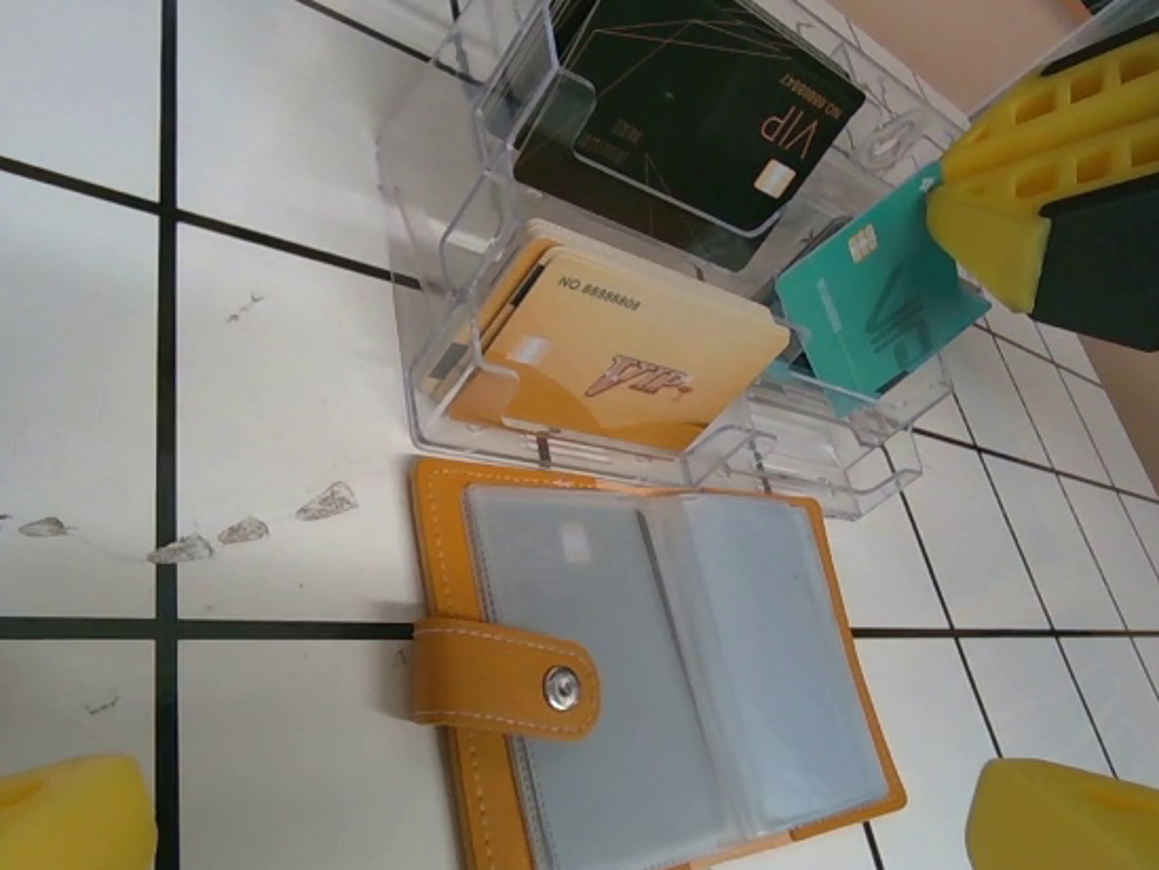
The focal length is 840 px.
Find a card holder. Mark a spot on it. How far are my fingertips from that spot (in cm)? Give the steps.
Where the fingertips would meet: at (561, 796), depth ≈ 9.4 cm
Card holder: at (718, 735), depth ≈ 21.5 cm
Forward = object depth - fingertip depth = 21.5 - 9.4 = 12.1 cm
Right of the fingertips ≈ 4.2 cm
Down from the fingertips ≈ 2.9 cm
Distance = sqrt(forward^2 + right^2 + down^2) = sqrt(12.1^2 + 4.2^2 + 2.9^2) = 13.1 cm
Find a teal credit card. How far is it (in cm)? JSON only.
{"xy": [875, 298], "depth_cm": 26.0}
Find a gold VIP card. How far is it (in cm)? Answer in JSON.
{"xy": [621, 351], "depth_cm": 21.5}
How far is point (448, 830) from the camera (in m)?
0.170
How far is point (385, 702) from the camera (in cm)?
17.4
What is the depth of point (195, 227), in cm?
19.5
